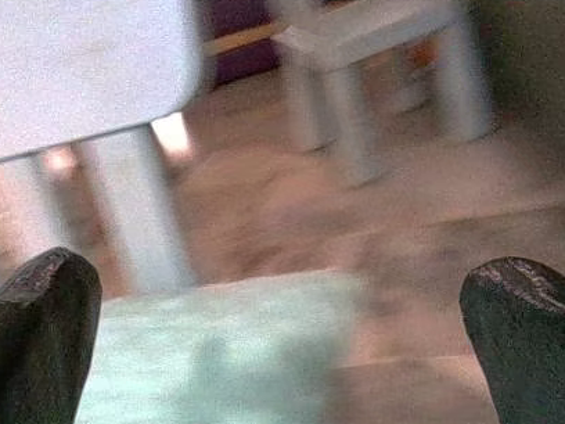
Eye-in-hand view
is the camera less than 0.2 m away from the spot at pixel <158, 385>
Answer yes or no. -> No
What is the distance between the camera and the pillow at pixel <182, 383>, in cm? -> 26.6 cm
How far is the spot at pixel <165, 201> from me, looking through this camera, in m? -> 0.408 m
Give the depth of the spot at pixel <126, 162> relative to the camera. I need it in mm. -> 380 mm
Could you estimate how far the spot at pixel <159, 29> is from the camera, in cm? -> 33.5 cm
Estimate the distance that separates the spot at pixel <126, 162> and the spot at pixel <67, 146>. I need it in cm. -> 4.3 cm
